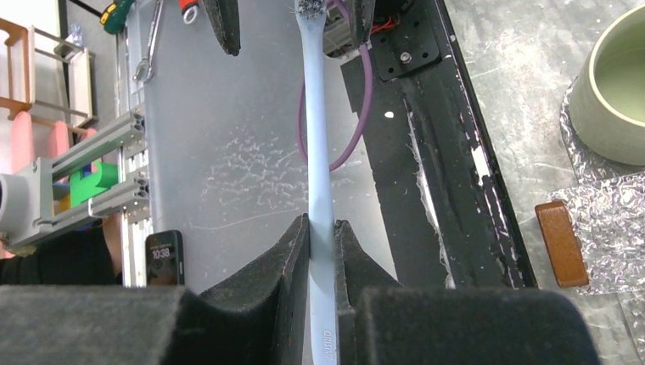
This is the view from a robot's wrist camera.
Seen from the camera, point column 459, row 278 lies at a depth of 351 mm.
Of point column 399, row 47 and point column 529, row 204, the camera is closer to point column 529, row 204.
Between point column 21, row 25 and point column 62, row 54, the greater distance from the camera belongs to point column 62, row 54.
Point column 153, row 319 lies at roughly 33 mm from the camera.
The camera depth at point column 156, row 226 is 593 mm.
As the crow flies, point column 21, row 25 to point column 156, row 226 is 2277 mm.
The distance of point column 153, row 319 from point column 459, row 278 is about 360 mm.
